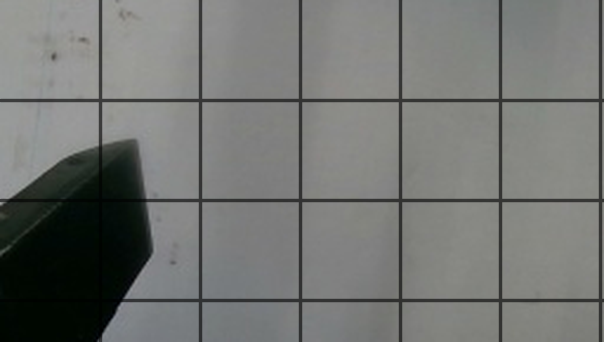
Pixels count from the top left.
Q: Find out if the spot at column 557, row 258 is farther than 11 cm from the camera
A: Yep
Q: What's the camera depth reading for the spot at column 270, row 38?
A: Approximately 23.6 cm
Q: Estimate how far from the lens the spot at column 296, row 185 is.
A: Approximately 23.3 cm
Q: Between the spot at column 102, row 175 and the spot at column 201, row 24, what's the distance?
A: Approximately 17.4 cm
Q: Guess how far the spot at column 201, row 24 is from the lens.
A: Approximately 24.1 cm
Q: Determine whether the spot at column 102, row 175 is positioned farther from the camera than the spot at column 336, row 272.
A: Nope
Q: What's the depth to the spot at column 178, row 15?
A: Approximately 24.3 cm
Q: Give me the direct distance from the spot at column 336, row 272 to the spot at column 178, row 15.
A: Approximately 14.1 cm
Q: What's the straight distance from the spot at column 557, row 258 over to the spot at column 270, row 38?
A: Approximately 16.1 cm
